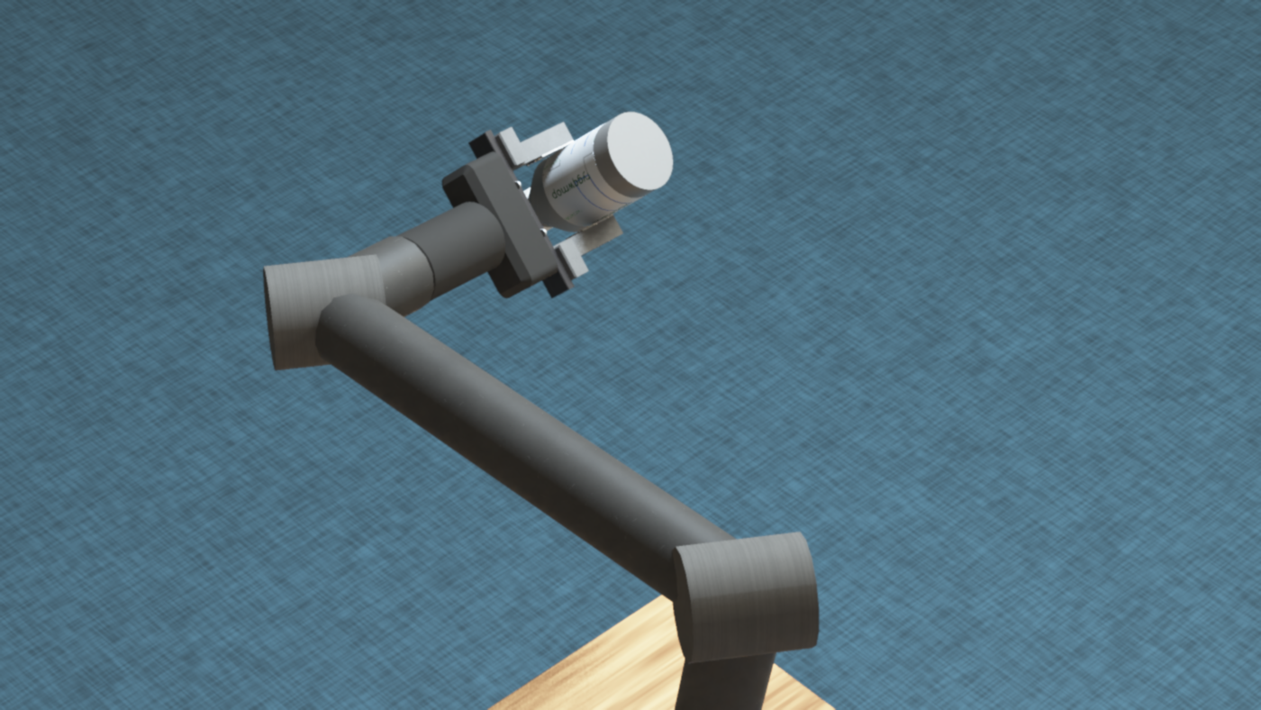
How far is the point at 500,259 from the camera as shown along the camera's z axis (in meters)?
2.202

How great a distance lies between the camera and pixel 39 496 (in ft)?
11.346

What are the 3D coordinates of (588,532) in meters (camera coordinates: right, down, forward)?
(-0.023, 0.097, 1.933)

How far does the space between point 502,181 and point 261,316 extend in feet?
4.874

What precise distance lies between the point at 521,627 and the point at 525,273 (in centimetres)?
116.8

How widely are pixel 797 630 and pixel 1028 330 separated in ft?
6.071

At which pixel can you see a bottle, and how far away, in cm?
[600, 173], 223.5 cm

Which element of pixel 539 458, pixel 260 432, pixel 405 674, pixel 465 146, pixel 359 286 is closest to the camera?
pixel 539 458

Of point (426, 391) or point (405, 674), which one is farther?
point (405, 674)

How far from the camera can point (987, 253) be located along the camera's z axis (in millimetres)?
3769

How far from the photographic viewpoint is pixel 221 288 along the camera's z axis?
3703 mm

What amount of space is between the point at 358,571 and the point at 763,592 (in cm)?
157.1

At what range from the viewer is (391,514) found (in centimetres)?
344.7

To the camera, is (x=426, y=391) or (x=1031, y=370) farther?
(x=1031, y=370)

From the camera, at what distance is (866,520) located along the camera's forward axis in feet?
11.327

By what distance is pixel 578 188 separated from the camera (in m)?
2.253

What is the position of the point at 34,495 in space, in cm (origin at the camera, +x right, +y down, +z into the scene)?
(-58.1, 13.7, 345.9)

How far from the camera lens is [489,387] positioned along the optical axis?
2007 mm
